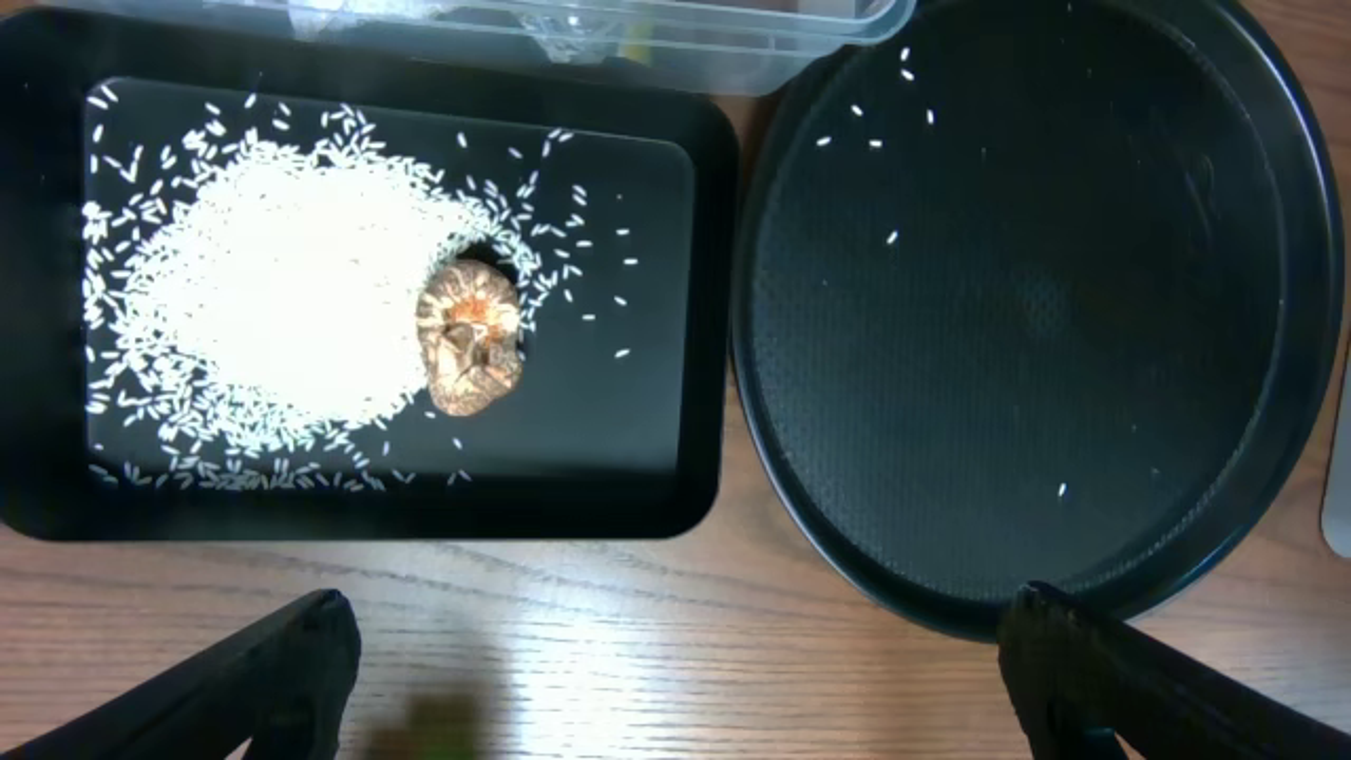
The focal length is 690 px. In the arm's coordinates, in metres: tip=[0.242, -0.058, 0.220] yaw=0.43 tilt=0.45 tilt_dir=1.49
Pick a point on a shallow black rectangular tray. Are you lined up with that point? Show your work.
Shallow black rectangular tray: pixel (594, 450)
Where the gripper would land: (565, 418)
Error right in the image ≈ 0.014 m
Error up in the image ≈ -0.015 m
Image right, in the arm's axes = (cos(yaw), sin(yaw)) = (cos(0.43), sin(0.43)) = (0.909, 0.417)
Image up, in the arm's axes = (-sin(yaw), cos(yaw)) = (-0.417, 0.909)
Move = error right × image right + error up × image up = 0.014 × (0.909, 0.417) + (-0.015) × (-0.417, 0.909) = (0.019, -0.008) m
Goal = tip + move = (0.242, -0.058) + (0.019, -0.008) = (0.261, -0.066) m
Distance to move = √(0.019² + (-0.008)²) = 0.021 m
Lined up (within 0.02 m)? 0.021 ≥ 0.02, so no
